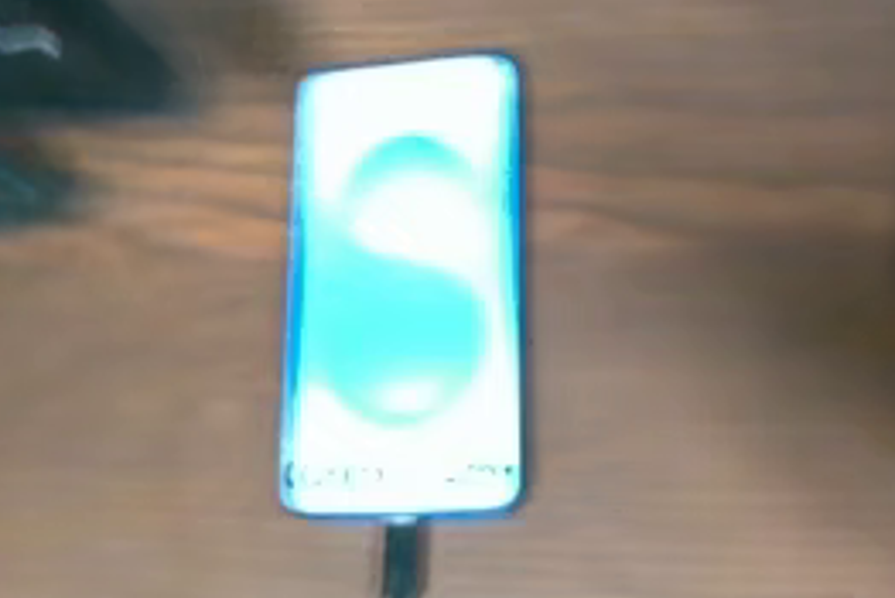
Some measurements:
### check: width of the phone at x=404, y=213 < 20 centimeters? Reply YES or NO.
YES.

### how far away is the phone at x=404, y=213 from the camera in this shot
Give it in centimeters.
36.5 centimeters or so.

